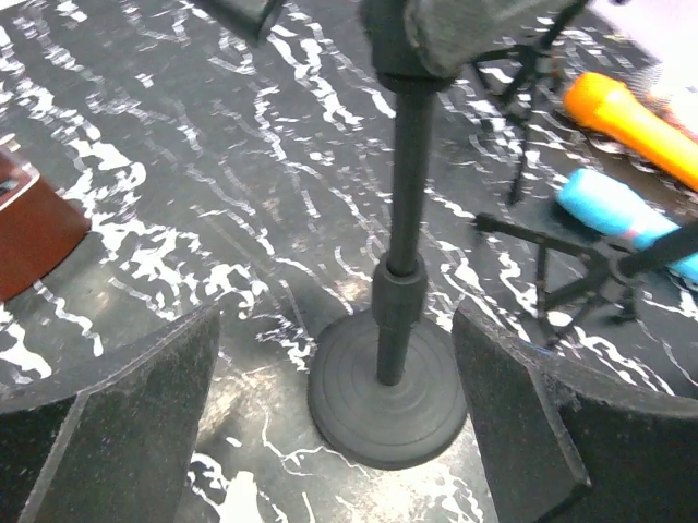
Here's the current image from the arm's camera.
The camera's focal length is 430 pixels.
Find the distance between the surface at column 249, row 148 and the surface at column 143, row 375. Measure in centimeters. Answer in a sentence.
The distance separating the surface at column 249, row 148 and the surface at column 143, row 375 is roughly 30.4 centimeters.

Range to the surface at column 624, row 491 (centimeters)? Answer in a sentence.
In camera coordinates, the surface at column 624, row 491 has a depth of 6.4 centimeters.

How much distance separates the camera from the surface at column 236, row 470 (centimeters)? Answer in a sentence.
The surface at column 236, row 470 lies at roughly 27.4 centimeters from the camera.

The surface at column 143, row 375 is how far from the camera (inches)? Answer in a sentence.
The depth of the surface at column 143, row 375 is 3.6 inches.

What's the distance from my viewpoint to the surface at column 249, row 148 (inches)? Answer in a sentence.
Measured from the camera, the surface at column 249, row 148 is 14.4 inches away.

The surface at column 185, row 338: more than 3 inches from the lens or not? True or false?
true

